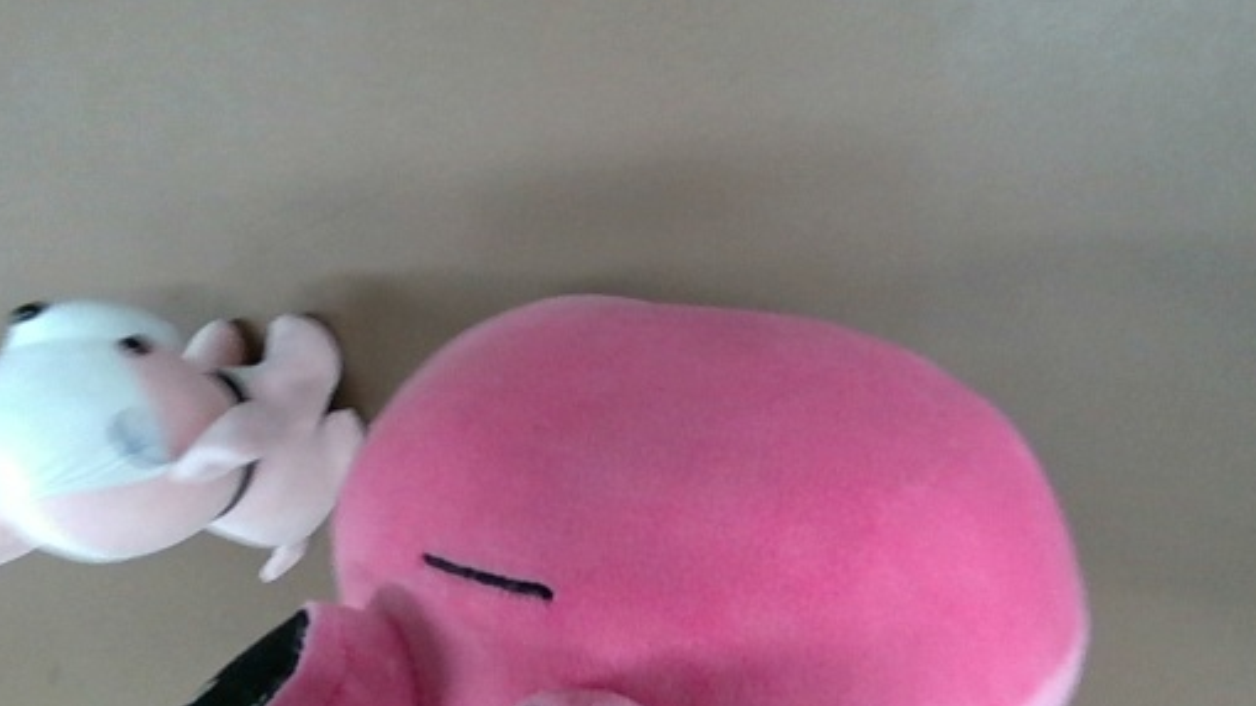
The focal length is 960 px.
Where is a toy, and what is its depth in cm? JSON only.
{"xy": [119, 438], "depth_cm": 37.8}
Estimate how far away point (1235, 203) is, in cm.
38.2
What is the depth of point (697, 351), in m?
0.193
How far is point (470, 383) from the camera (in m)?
0.195
